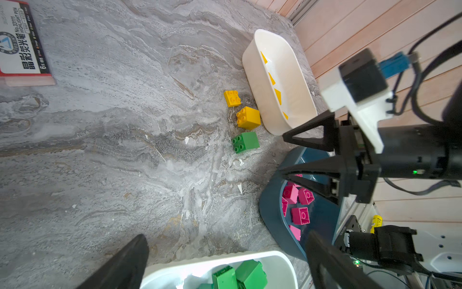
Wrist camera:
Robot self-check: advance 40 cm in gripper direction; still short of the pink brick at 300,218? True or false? false
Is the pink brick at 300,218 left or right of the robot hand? right
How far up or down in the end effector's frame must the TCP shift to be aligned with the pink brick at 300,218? down 19.1 cm
